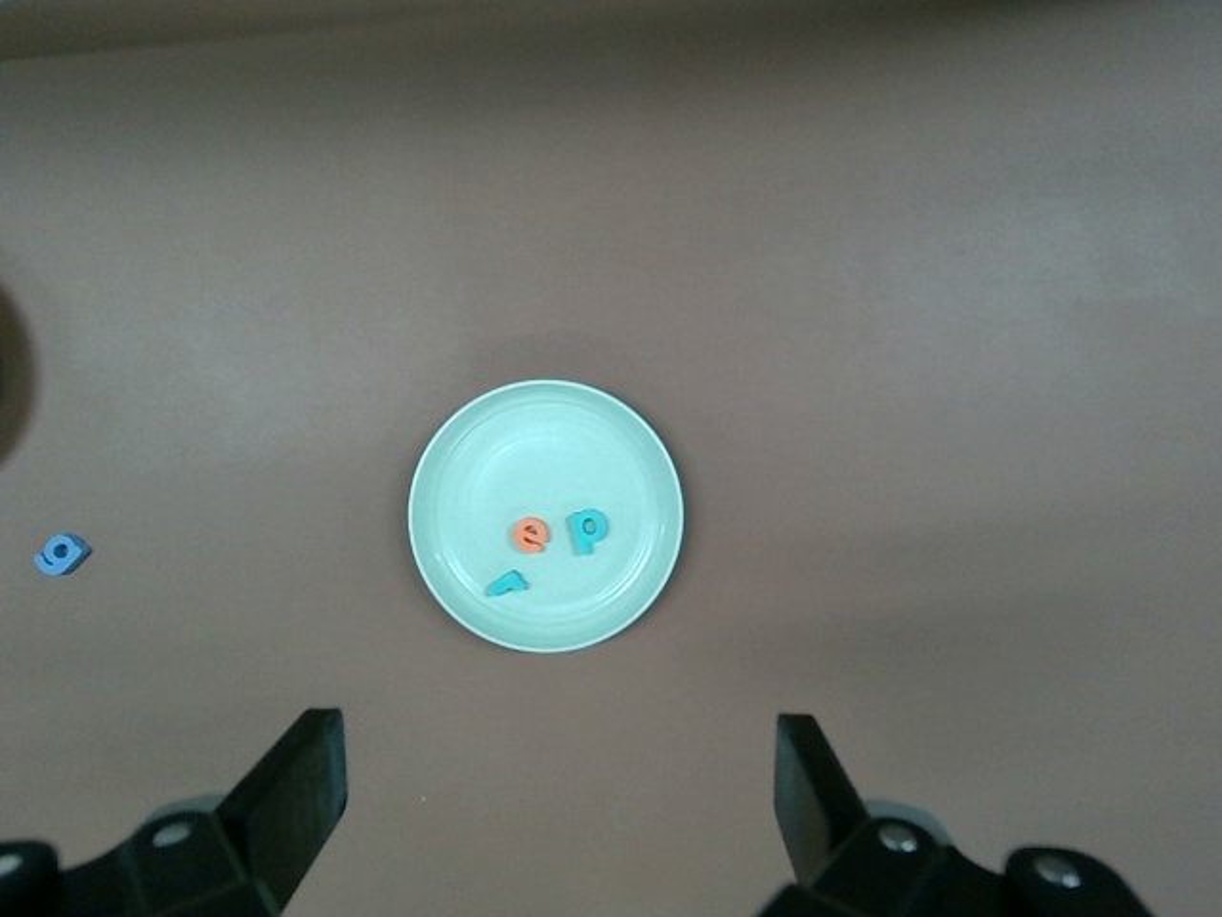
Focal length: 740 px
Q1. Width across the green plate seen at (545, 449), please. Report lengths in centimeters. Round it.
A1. 20 centimeters

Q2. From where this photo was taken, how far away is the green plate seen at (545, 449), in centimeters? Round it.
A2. 55 centimeters

